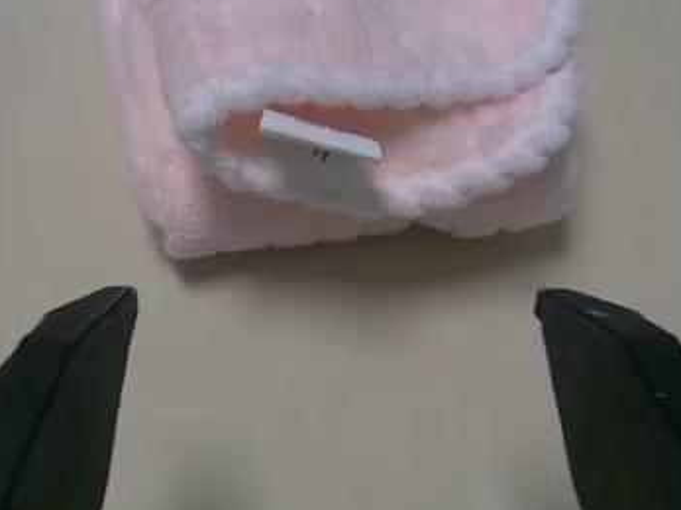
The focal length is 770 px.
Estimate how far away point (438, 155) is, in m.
0.177
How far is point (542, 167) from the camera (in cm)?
17.7
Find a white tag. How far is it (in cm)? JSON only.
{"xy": [277, 124], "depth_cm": 16.0}
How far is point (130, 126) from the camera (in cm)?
20.5
